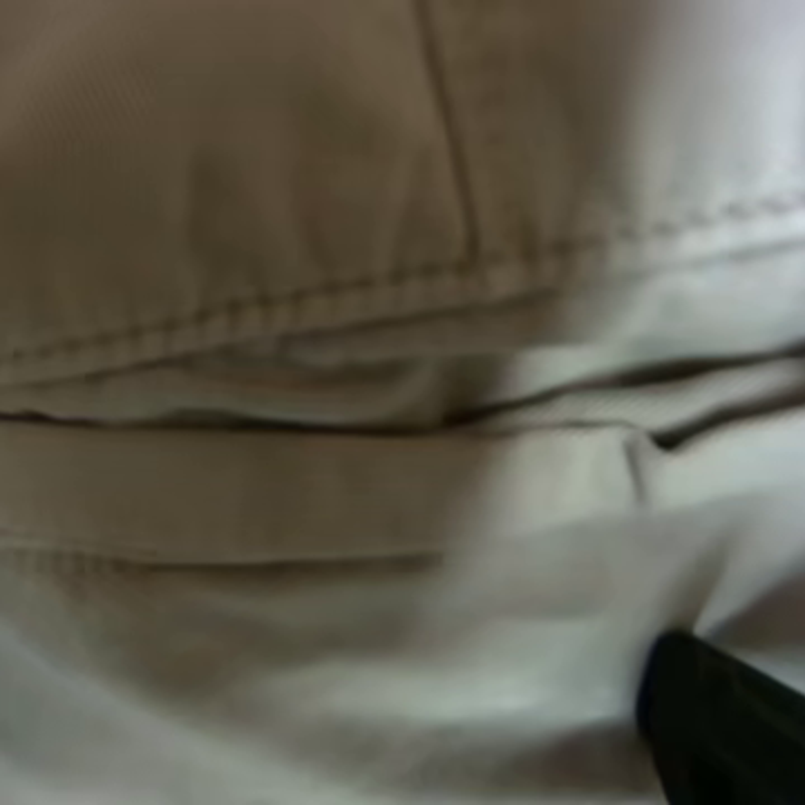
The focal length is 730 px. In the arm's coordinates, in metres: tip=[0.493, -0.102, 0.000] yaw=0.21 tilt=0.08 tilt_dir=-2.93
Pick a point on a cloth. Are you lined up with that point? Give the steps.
Cloth: at (356, 354)
Going straight down, the gripper lands at: (296, 661)
Gap right in the picture ≈ 0.006 m
Gap up in the picture ≈ 0.043 m
Picture right, in the arm's axes = (cos(yaw), sin(yaw)) = (cos(0.21), sin(0.21)) = (0.978, 0.208)
Picture up, in the arm's axes = (-sin(yaw), cos(yaw)) = (-0.208, 0.978)
Move = gap right × picture right + gap up × picture up = 0.006 × (0.978, 0.208) + 0.043 × (-0.208, 0.978) = (-0.003, 0.043) m
Goal = tip + move = (0.493, -0.102) + (-0.003, 0.043) = (0.490, -0.059) m
Distance to move = √((-0.003)² + 0.043²) = 0.043 m
Lined up (within 0.02 m)? 0.043 ≥ 0.02, so no
